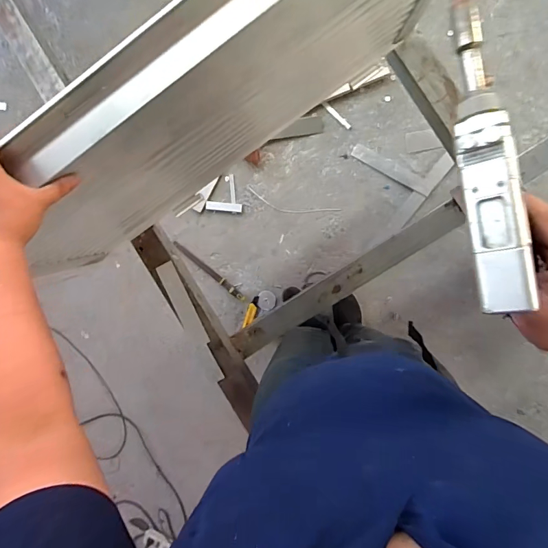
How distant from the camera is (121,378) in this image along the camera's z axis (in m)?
1.533

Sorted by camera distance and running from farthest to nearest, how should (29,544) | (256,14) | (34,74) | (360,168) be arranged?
(360,168)
(34,74)
(256,14)
(29,544)

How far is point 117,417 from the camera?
5.087 ft

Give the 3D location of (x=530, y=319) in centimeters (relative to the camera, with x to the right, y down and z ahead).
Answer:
(19.7, 3.5, 29.8)

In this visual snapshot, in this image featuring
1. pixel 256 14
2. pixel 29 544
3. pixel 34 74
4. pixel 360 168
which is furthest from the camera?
pixel 360 168

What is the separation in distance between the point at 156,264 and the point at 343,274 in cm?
53.0

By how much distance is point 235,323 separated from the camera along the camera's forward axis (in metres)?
1.528

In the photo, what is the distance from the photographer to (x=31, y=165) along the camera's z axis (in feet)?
1.553

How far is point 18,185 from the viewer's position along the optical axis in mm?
450

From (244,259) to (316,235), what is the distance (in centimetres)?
28.9

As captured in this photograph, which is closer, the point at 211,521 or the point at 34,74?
the point at 211,521

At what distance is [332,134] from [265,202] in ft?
1.158

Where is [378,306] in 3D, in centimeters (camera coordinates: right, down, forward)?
(40.1, 12.6, 149.4)

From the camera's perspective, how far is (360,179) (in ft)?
4.710

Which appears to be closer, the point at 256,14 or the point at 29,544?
the point at 29,544

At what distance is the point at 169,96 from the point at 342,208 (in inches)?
41.58

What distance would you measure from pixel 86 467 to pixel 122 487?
146.4 centimetres

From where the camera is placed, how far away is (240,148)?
0.966 m

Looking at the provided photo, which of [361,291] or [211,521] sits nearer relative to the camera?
[211,521]

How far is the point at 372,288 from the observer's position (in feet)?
4.893

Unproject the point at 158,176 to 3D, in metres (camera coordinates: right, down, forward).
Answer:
(-0.240, -0.201, 0.803)

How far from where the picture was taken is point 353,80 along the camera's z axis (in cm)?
102.8

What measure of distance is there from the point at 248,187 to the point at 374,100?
1.843 feet
